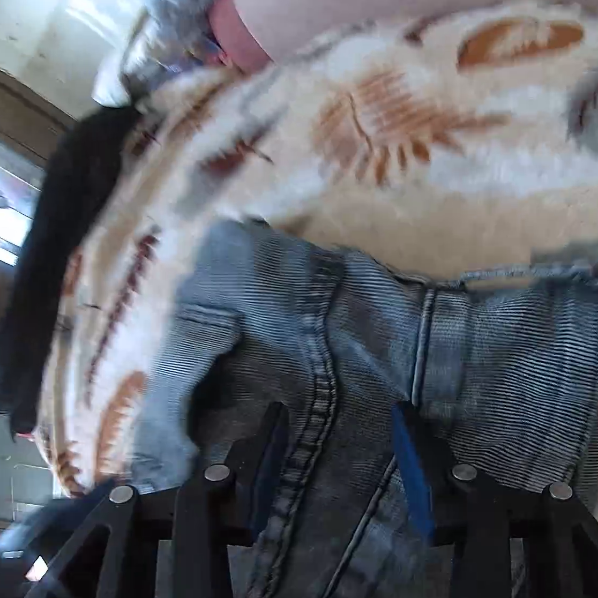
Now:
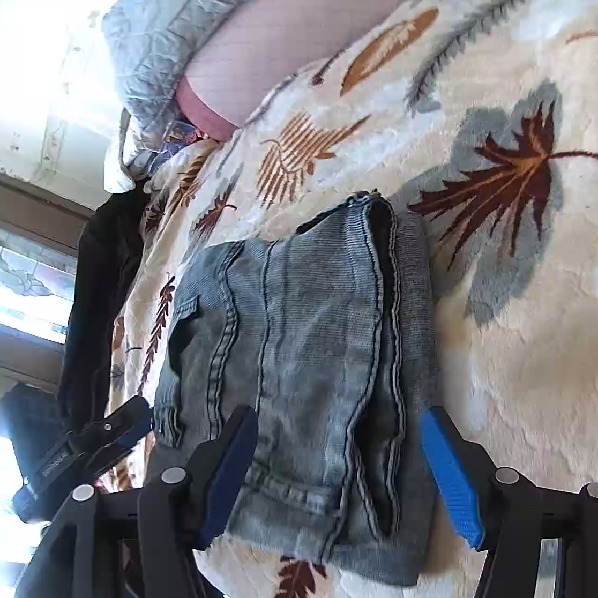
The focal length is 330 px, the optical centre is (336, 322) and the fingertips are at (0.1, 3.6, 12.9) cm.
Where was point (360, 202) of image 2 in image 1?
[592, 286]
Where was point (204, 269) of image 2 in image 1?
[258, 276]
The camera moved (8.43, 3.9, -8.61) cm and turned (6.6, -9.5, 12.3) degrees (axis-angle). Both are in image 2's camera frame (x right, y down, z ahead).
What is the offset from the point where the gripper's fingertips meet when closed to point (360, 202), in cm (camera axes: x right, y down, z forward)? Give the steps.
In image 1: (592, 286)
Lens distortion: too large to triangulate
Depth by eye ≈ 16.5 cm
Right of the camera ≈ 1.2 cm
Down from the camera ≈ -6.3 cm
From the fingertips = (right, down, depth) - fingertips = (1.2, -6.3, 16.5) - (0.1, 3.6, 12.9) = (1.1, -9.9, 3.6) cm
Would closing now pinch that exact spot? no
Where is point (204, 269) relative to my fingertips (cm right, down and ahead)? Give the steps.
In image 1: (258, 276)
Lens distortion: small
Without the rotation = (258, 276) rotated by (-6.6, 9.5, -12.3) degrees = (310, 326)
Parallax in x = 310 - 204 = 106 px
Pixels from centre = 310 - 336 = -26 px
Depth = (focal length × move right - pixels from centre × move ahead) / parallax = (330 × 8.43 - (-26) × (-8.61)) / 106 = (2781.9 - 223.86) / 106 = 2558.04 / 106 = 24.1 cm
Right of the camera ≈ -10.3 cm
Down from the camera ≈ -4.2 cm
From the fingertips = (right, down, depth) - fingertips = (-10.3, -4.2, 24.1) - (0.1, 3.6, 12.9) = (-10.4, -7.8, 11.2) cm
Would closing now pinch that exact spot? no
